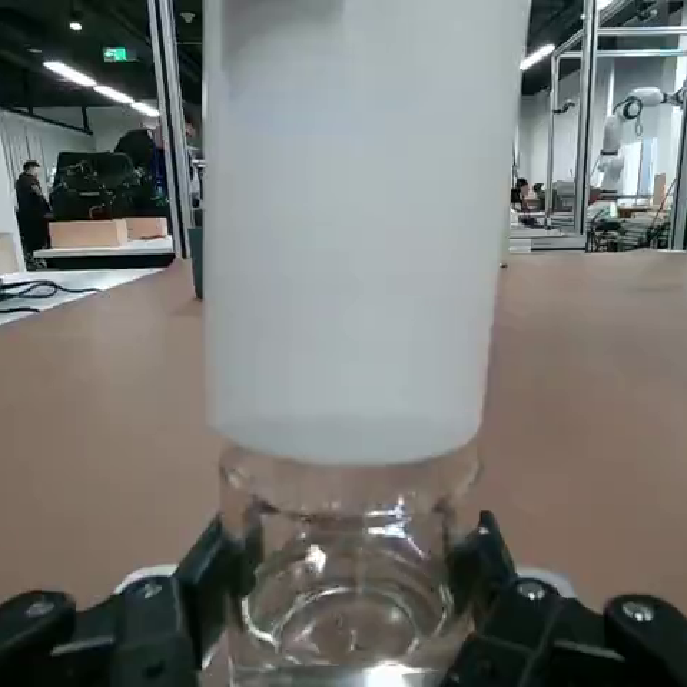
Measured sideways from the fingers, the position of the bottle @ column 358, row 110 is 0.4 centimeters to the right.
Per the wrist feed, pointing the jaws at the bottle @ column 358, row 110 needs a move up.
